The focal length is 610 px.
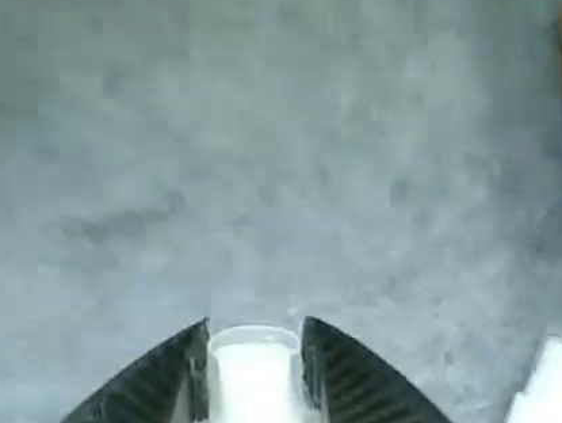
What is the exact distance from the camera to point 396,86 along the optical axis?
209 millimetres

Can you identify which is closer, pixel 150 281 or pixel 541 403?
pixel 541 403

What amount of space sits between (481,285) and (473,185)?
3.4 cm

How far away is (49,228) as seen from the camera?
22.0 centimetres

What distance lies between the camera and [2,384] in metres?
0.223

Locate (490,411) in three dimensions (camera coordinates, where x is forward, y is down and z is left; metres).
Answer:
(0.211, 0.069, -0.072)

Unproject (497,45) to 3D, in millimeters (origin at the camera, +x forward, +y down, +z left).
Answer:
(206, -53, -70)

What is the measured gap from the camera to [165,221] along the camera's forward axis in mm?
216

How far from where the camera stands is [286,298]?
0.215 metres

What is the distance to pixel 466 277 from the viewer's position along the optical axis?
21.0 cm

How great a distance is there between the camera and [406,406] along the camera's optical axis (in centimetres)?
10.0

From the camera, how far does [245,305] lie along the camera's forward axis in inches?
8.49

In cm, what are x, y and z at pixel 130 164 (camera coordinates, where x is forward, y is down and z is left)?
(21.6, -1.7, 5.3)

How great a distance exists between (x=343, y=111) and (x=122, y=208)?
0.084 metres

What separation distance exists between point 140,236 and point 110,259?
0.014 meters

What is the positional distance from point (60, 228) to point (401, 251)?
0.122m

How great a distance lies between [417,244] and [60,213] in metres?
0.127

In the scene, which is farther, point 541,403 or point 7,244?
point 7,244

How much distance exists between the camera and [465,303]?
21.0 cm
